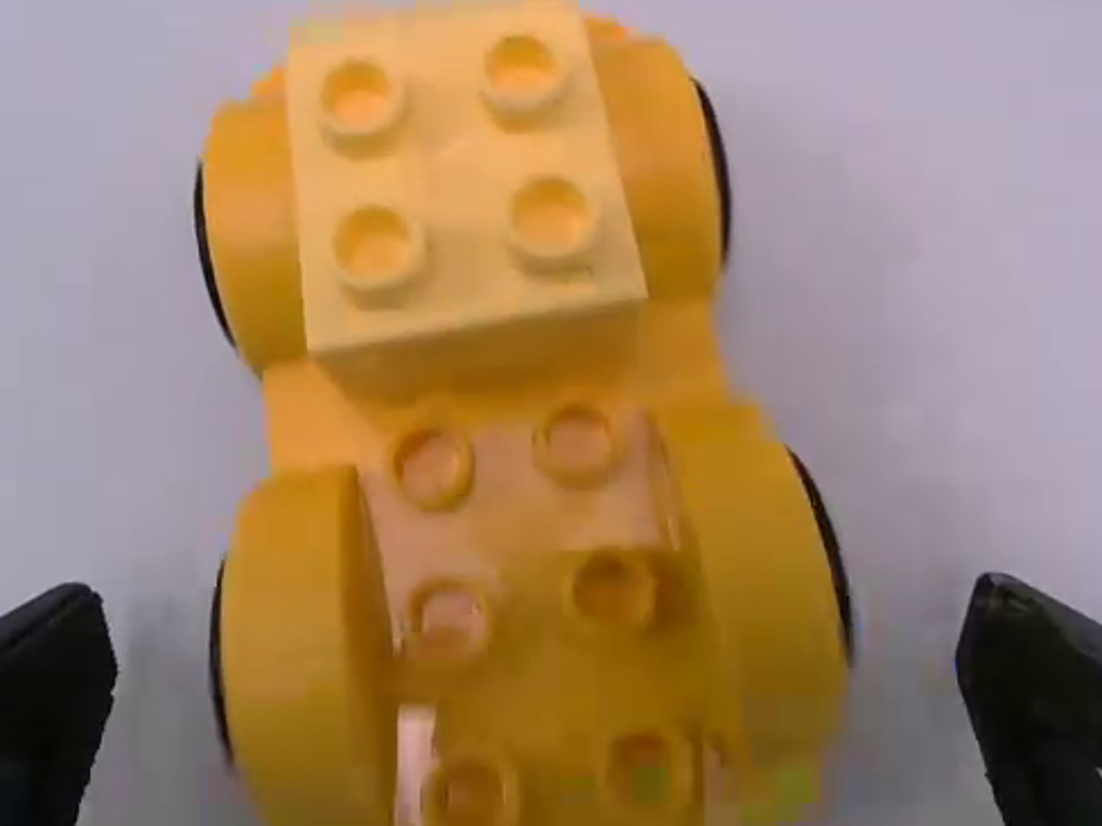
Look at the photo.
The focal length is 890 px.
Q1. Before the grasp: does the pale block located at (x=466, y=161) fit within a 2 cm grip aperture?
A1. no

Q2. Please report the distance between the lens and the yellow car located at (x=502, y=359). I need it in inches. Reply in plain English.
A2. The distance from the camera to the yellow car located at (x=502, y=359) is 4 in.

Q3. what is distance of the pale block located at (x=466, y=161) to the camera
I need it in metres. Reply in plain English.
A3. The camera is separated from the pale block located at (x=466, y=161) by 0.09 m.

